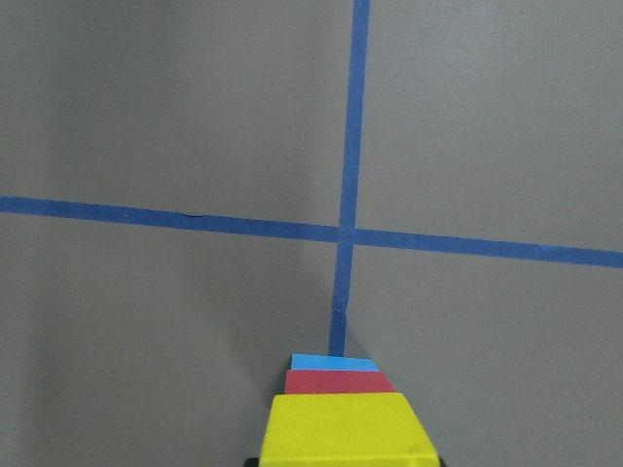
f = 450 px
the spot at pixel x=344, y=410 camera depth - 17 cm.
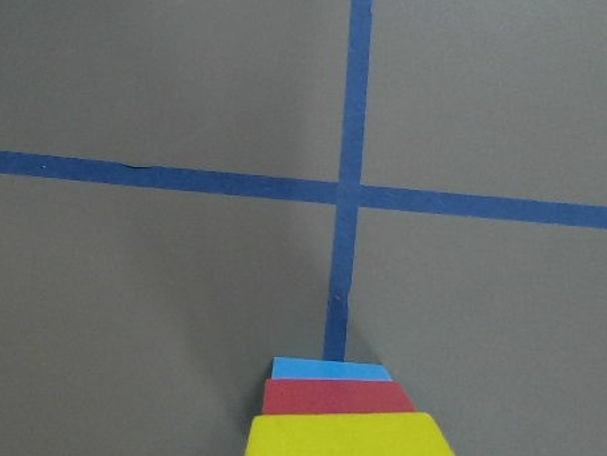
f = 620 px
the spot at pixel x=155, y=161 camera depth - 28 cm.
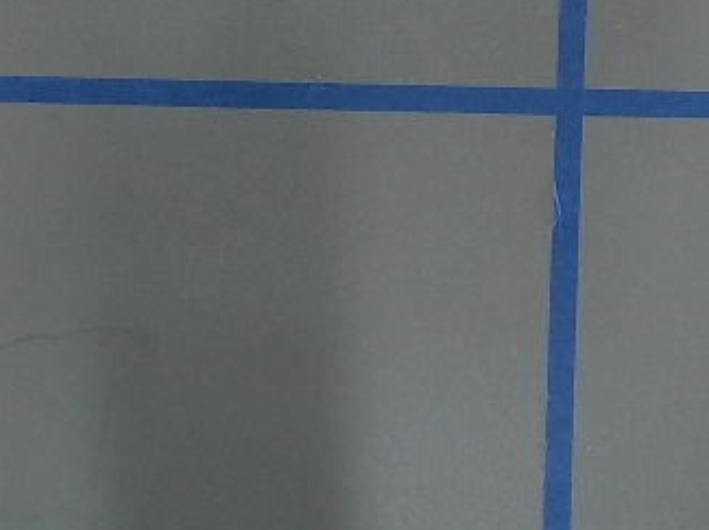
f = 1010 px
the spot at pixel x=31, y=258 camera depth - 39 cm.
